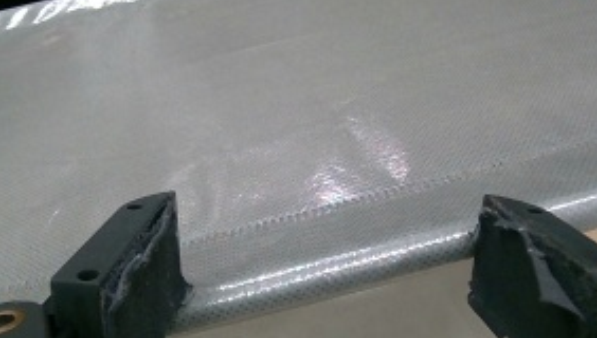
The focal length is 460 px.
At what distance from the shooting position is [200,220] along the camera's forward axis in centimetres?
17.9

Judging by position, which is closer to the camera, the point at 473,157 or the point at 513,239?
the point at 513,239

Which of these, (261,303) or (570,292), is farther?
(261,303)

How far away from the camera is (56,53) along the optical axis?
0.991 ft

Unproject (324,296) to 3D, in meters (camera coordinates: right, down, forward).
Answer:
(0.006, 0.029, 0.101)

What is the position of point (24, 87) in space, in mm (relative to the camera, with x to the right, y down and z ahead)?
(-165, -49, 276)

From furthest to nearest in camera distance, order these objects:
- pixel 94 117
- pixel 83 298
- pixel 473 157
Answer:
pixel 94 117 > pixel 473 157 > pixel 83 298

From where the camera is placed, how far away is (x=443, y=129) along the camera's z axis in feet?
0.667

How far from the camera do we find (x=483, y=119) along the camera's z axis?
0.206 meters

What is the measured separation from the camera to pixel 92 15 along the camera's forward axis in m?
0.338

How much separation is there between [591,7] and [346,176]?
18.7cm

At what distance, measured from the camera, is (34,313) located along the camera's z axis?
2.53 inches

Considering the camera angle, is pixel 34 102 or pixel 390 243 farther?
pixel 34 102

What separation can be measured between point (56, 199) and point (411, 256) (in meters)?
0.162

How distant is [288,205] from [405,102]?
0.271ft

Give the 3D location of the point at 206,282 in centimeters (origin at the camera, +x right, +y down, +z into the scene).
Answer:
(-2.1, 2.6, 10.2)

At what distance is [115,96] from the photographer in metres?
0.256

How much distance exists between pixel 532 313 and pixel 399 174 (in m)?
0.106

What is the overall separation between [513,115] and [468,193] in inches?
3.85

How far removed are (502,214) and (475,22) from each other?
20.6cm

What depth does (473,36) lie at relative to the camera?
0.256 metres

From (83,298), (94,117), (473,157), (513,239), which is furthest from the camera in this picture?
(94,117)

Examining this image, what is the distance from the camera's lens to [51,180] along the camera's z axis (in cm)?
20.9
